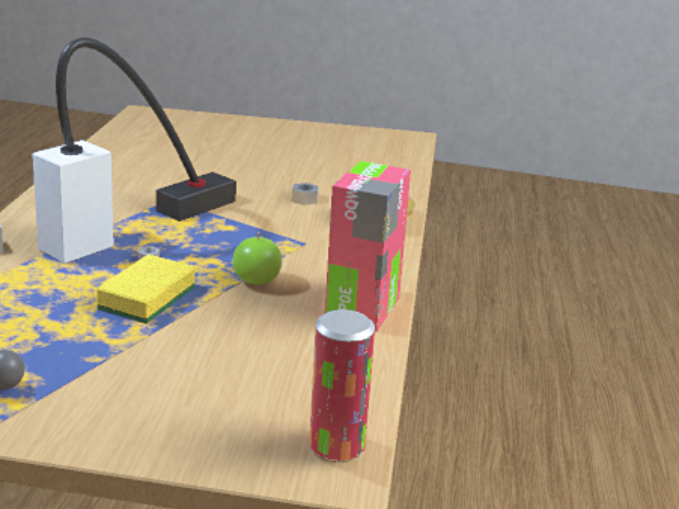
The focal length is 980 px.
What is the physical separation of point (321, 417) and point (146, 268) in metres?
0.380

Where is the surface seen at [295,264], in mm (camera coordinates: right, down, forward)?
(-58, 13, 1292)

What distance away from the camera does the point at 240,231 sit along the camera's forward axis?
1375 millimetres

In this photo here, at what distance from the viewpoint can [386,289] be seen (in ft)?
3.759

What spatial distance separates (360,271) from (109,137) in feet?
2.518

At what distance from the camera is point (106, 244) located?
1.290 m

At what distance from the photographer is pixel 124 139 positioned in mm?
1708

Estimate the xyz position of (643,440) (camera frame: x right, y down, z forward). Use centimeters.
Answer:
(74.6, 45.4, 249.7)

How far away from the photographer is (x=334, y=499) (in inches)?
34.35

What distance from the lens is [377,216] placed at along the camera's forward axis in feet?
3.554

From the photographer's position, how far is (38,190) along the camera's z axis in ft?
4.062

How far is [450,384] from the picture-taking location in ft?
8.748

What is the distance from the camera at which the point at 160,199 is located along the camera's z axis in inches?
55.23

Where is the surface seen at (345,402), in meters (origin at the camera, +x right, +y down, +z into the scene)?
(0.005, 0.132, 0.888)
